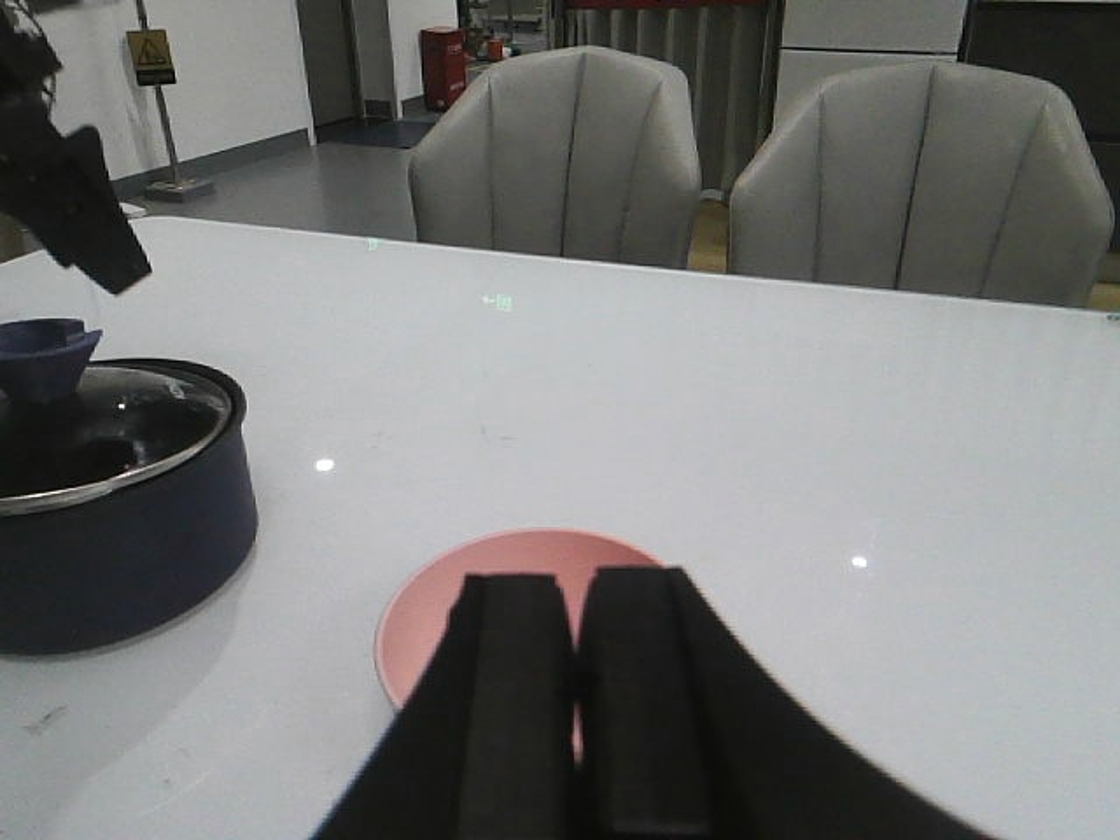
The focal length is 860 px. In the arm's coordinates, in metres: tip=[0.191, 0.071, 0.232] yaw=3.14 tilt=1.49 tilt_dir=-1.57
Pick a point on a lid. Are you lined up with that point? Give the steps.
Lid: pixel (130, 424)
Going straight down, the gripper lands: below the image
Offset right in the image ≈ -0.222 m
Offset up in the image ≈ 0.293 m
Image right, in the arm's axes = (cos(yaw), sin(yaw)) = (cos(3.14), sin(3.14)) = (-1.000, 0.002)
Image up, in the arm's axes = (-sin(yaw), cos(yaw)) = (-0.002, -1.000)
Move = offset right × image right + offset up × image up = -0.222 × (-1.000, 0.002) + 0.293 × (-0.002, -1.000) = (0.221, -0.293) m
Target = tip + move = (0.191, 0.071) + (0.221, -0.293) = (0.412, -0.222) m
Length of the move = √(0.221² + (-0.293)²) = 0.367 m
Lined up (within 0.02 m)? 0.367 ≥ 0.02, so no
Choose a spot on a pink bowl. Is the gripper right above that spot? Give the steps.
Pink bowl: pixel (569, 555)
Going straight down, the gripper lands: below the image
Offset right in the image ≈ -0.006 m
Offset up in the image ≈ 0.245 m
Image right, in the arm's axes = (cos(yaw), sin(yaw)) = (cos(3.14), sin(3.14)) = (-1.000, 0.002)
Image up, in the arm's axes = (-sin(yaw), cos(yaw)) = (-0.002, -1.000)
Move = offset right × image right + offset up × image up = -0.006 × (-1.000, 0.002) + 0.245 × (-0.002, -1.000) = (0.006, -0.245) m
Target = tip + move = (0.191, 0.071) + (0.006, -0.245) = (0.197, -0.174) m
Length of the move = √(0.006² + (-0.245)²) = 0.245 m
Lined up (within 0.02 m)? 0.245 ≥ 0.02, so no
